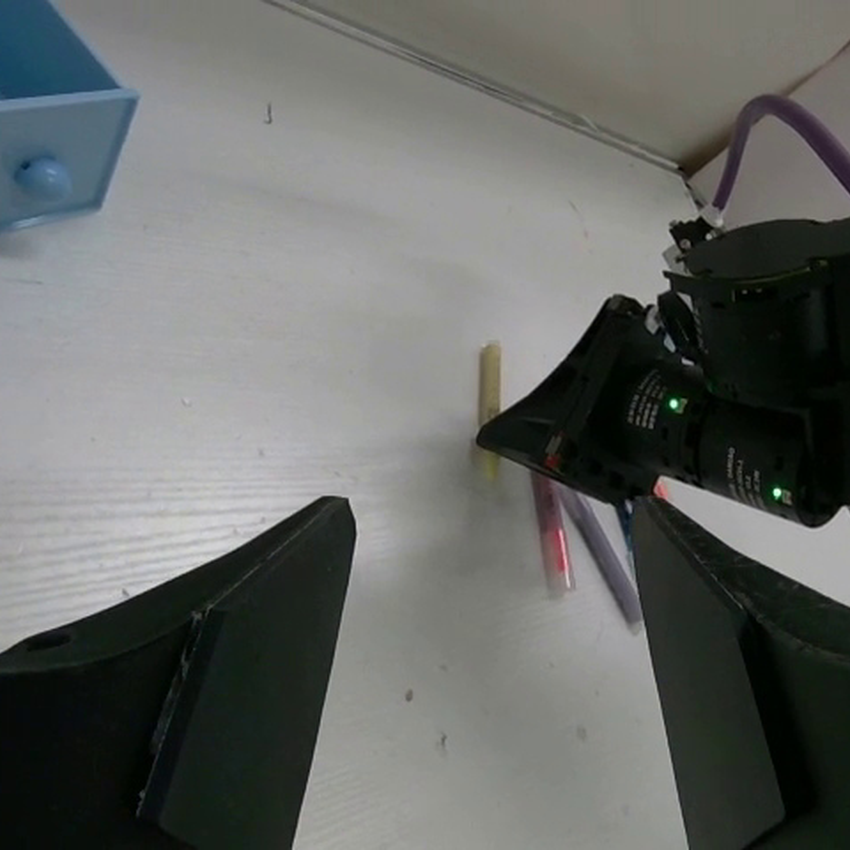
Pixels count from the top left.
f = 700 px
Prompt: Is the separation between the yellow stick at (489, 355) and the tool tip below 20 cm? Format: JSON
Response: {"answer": false}

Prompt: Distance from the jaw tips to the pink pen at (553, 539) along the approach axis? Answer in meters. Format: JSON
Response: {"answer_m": 0.138}

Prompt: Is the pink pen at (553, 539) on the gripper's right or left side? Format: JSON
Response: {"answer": "right"}

